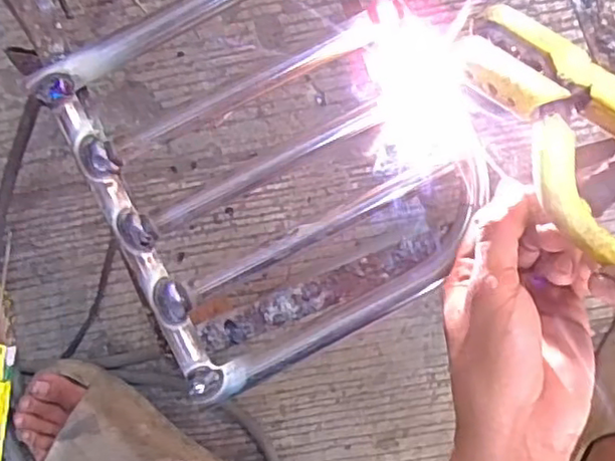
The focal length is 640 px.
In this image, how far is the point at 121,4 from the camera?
0.710 metres

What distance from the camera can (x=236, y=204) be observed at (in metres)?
0.726

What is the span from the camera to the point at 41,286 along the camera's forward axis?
2.463 ft

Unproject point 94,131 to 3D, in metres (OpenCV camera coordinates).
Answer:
(-0.141, -0.066, 0.428)

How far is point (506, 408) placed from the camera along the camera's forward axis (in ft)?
1.020

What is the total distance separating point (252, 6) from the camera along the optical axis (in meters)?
0.700

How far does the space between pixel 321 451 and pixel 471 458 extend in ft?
1.495

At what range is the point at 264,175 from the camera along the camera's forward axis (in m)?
0.424

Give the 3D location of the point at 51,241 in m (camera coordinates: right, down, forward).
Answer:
(-0.295, 0.012, 0.748)

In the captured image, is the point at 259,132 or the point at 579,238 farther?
the point at 259,132

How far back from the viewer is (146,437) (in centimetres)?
69.7

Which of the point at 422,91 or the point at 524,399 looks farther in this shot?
the point at 422,91

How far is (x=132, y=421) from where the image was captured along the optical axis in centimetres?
70.6

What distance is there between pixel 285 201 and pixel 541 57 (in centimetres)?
43.0

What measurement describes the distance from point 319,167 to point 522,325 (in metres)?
0.431

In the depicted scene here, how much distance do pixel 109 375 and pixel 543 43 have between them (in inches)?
23.33

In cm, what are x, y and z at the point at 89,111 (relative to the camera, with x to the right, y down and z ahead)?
(-14.7, -8.0, 43.3)

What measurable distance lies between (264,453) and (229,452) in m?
0.044

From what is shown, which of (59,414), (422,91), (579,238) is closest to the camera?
(579,238)

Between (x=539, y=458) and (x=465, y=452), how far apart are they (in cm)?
3.5

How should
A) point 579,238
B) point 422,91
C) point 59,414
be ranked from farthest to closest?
point 59,414 > point 422,91 > point 579,238

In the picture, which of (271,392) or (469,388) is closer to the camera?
(469,388)

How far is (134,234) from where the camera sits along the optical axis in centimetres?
41.6
